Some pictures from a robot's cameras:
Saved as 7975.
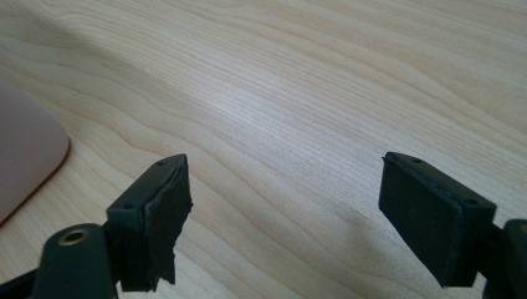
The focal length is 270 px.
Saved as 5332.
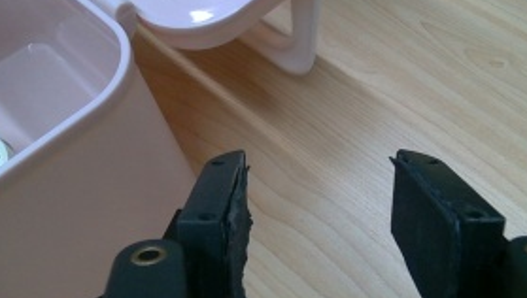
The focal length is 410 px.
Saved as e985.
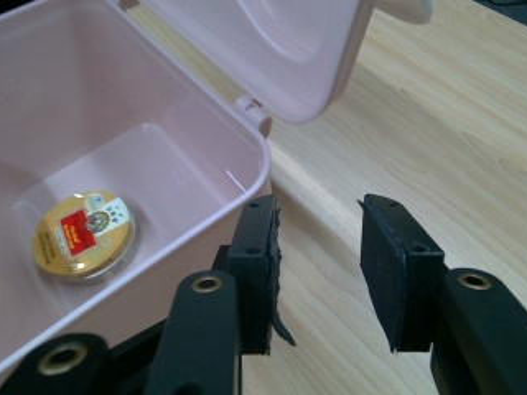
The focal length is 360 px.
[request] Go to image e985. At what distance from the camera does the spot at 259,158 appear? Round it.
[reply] 18 cm
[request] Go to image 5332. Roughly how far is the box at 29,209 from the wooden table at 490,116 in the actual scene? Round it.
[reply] 26 cm
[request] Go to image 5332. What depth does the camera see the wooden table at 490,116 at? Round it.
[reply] 26 cm
